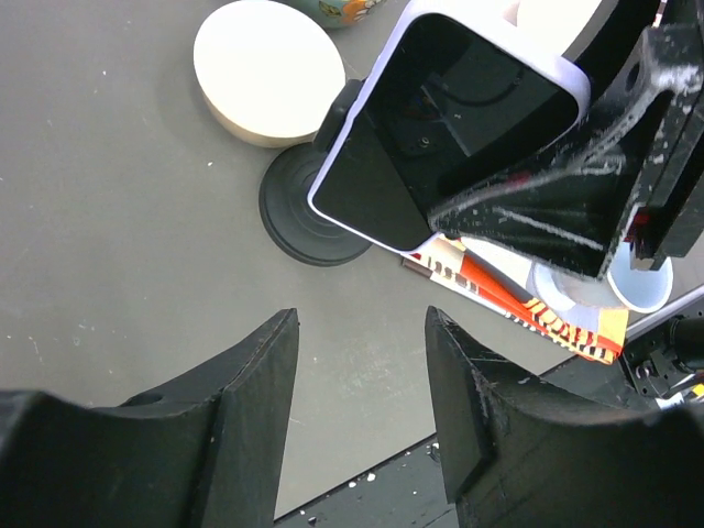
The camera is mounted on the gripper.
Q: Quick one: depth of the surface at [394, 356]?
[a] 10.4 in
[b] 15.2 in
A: b
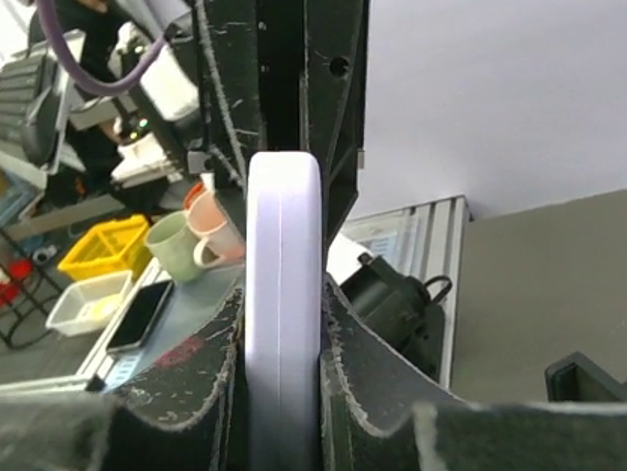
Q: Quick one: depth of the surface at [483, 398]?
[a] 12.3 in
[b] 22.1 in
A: b
